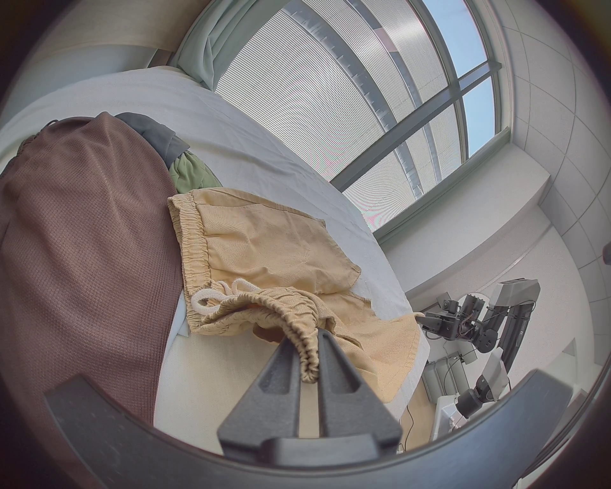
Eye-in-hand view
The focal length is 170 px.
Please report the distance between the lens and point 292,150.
120.2 centimeters
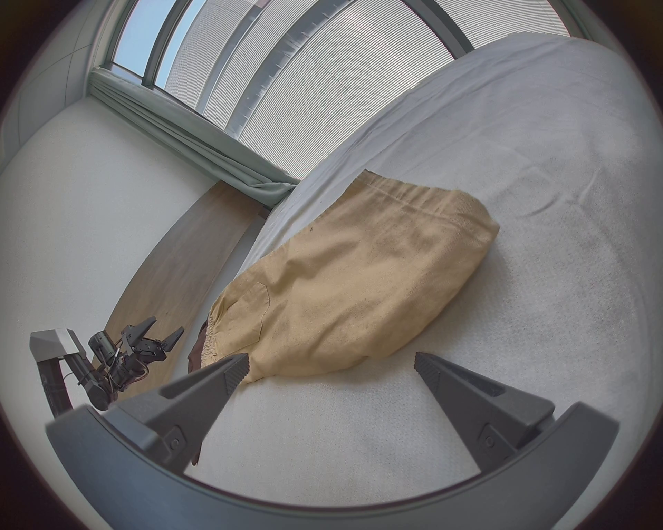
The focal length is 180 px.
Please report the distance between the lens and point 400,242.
13.0 centimeters
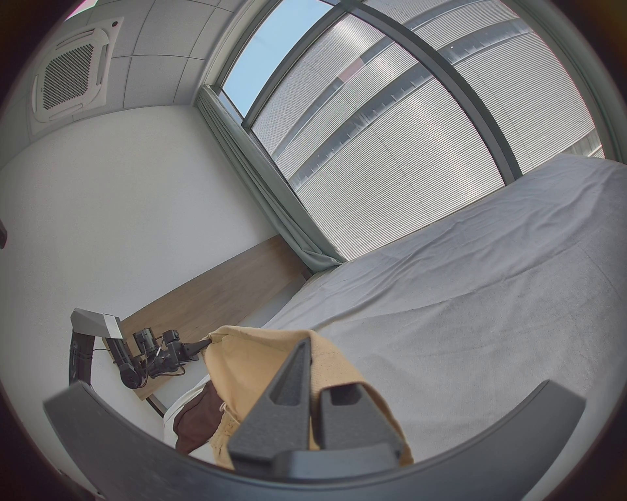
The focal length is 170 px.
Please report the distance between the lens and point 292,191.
127.0 centimeters
